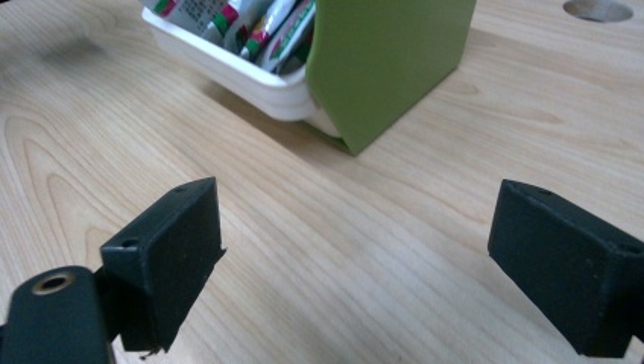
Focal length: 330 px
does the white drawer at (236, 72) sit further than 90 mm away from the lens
Yes

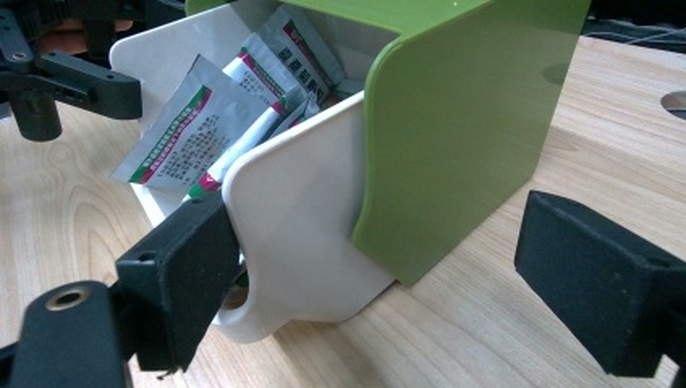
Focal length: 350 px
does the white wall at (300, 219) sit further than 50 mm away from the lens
Yes

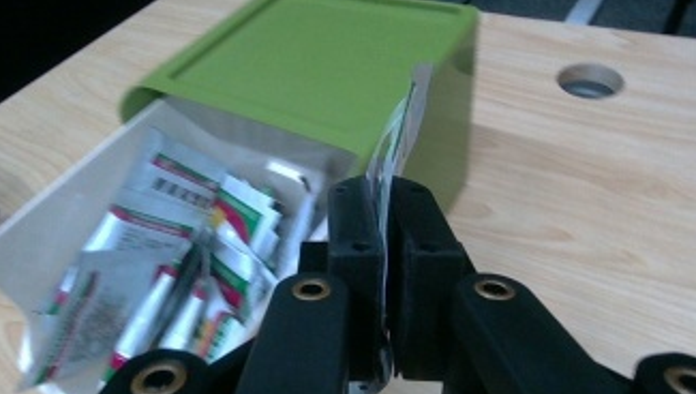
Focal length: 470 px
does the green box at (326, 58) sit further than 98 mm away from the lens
Yes

